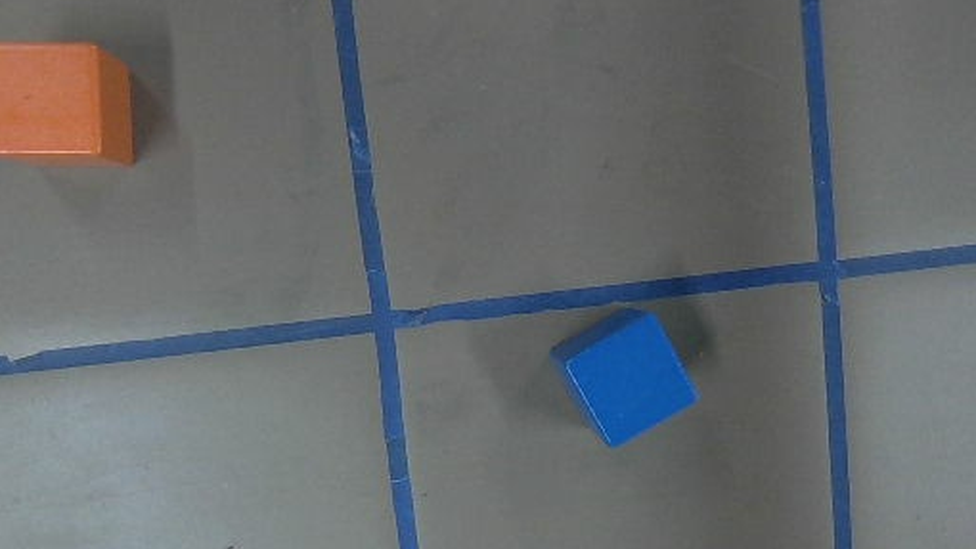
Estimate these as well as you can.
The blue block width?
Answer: About 51 mm across.
